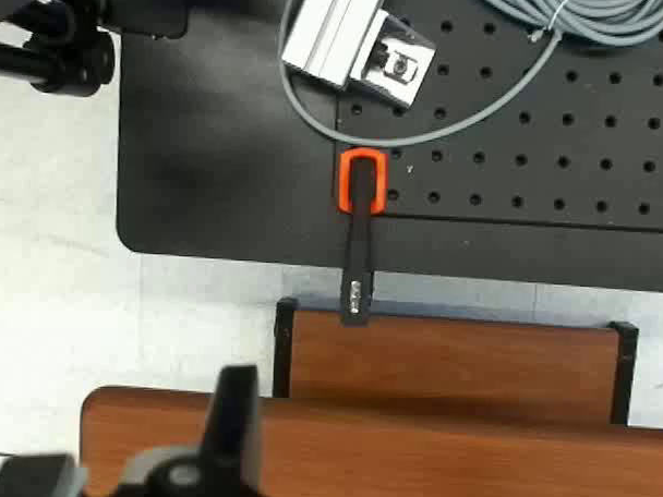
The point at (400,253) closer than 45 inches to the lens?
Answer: yes
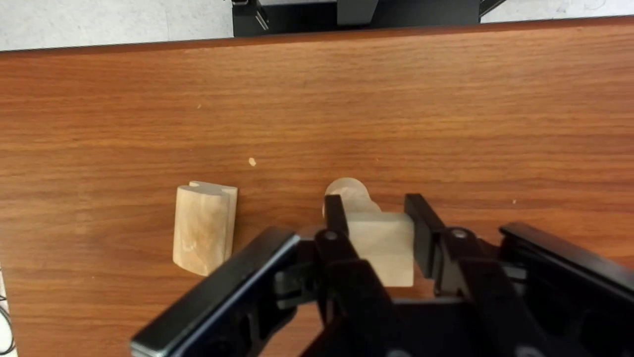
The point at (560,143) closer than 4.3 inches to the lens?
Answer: no
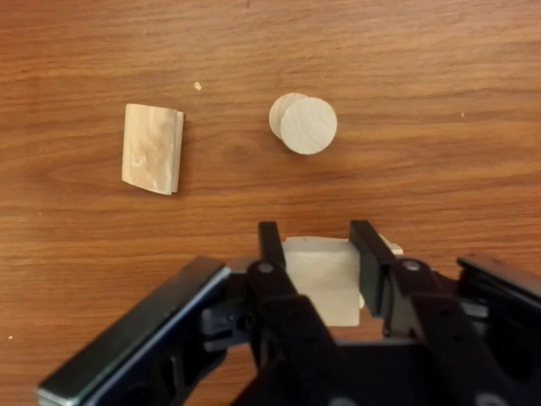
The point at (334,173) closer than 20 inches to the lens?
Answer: yes
